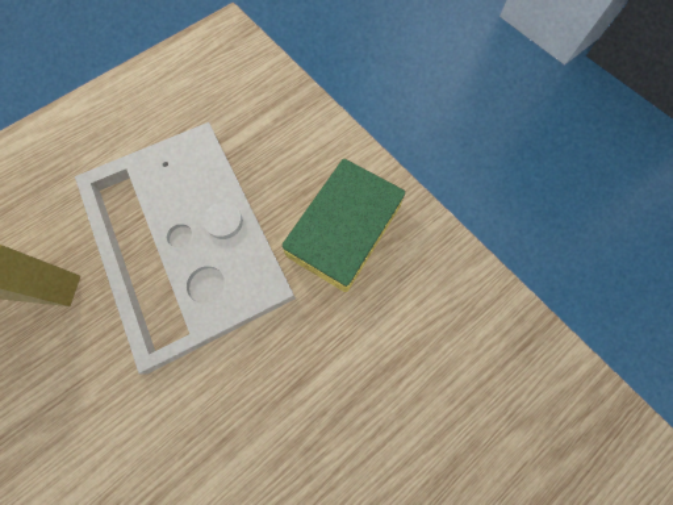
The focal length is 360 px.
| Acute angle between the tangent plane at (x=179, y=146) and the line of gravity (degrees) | 90° |
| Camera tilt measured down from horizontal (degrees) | 71° |
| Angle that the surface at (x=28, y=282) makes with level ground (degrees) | 90° |
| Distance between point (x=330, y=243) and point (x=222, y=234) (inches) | 3 in |
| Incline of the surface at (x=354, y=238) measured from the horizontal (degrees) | 0° |
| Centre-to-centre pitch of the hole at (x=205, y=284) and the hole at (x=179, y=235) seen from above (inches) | 2 in |
